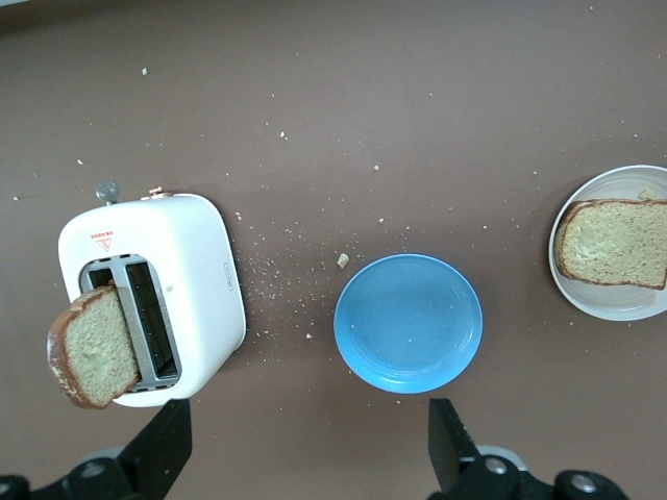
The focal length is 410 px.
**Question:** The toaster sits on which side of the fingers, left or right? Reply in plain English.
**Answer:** left

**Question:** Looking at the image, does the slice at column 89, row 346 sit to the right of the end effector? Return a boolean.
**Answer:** False

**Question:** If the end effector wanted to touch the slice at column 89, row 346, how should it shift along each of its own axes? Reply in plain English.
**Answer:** Move 22.6 cm to the left, 4.4 cm down and 21.4 cm forward.

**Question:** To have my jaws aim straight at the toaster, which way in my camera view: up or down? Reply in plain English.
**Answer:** Go up to aim at the toaster.

